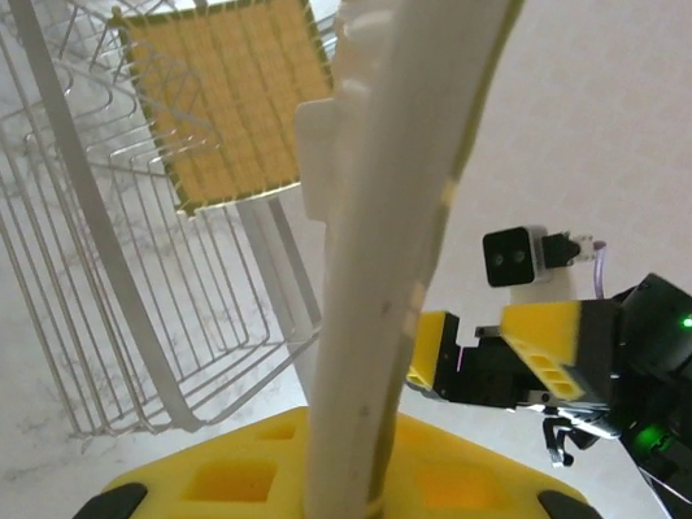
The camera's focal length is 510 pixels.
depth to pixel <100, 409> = 327 mm
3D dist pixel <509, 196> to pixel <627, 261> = 182 mm
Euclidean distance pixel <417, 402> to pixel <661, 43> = 598 mm
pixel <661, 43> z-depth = 676 mm
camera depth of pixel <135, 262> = 467 mm
